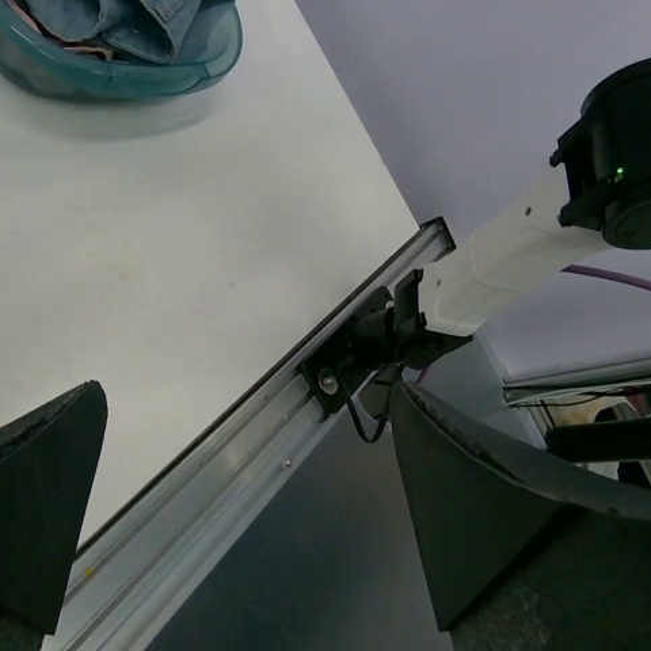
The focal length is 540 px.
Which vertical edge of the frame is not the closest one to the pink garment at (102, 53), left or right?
right
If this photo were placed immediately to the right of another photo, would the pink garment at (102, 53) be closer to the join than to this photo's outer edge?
yes
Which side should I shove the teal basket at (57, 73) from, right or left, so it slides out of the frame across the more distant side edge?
left
